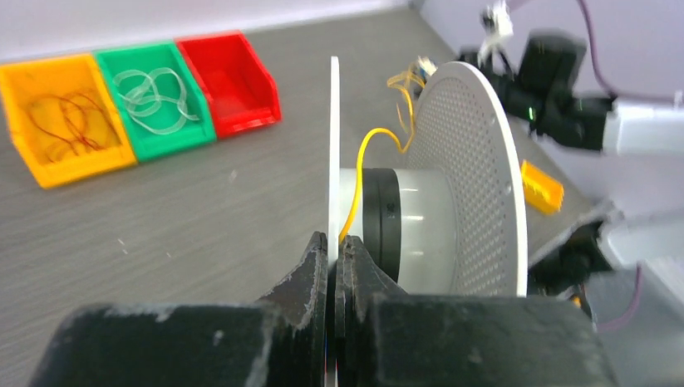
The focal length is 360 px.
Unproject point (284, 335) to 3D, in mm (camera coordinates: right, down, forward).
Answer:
(-6, 15, 38)

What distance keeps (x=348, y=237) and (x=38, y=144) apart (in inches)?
23.07

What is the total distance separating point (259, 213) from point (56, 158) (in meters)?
0.304

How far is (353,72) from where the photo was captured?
80.0 cm

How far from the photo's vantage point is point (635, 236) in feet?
1.602

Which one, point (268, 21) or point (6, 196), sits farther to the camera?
point (268, 21)

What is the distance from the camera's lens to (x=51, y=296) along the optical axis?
1.460ft

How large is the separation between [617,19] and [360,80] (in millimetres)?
503

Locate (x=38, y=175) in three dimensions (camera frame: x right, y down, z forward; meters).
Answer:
(-0.400, -0.024, 0.472)

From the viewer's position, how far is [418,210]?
178 millimetres

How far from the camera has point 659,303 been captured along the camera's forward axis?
699 millimetres

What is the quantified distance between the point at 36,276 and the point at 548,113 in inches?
27.45

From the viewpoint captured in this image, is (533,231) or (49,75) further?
(533,231)

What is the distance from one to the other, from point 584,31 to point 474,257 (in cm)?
80.1

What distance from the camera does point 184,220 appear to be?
0.537m

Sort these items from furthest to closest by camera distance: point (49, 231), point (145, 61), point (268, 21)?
point (268, 21) → point (145, 61) → point (49, 231)

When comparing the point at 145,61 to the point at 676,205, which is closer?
the point at 145,61

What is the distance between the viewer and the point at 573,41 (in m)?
0.449

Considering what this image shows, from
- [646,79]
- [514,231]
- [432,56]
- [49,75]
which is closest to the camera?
[514,231]

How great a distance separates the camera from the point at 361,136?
69.4 cm

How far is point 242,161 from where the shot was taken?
0.614 metres

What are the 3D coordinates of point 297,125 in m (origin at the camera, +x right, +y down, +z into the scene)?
(-0.085, -0.128, 0.683)

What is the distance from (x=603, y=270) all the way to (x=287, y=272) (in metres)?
0.476
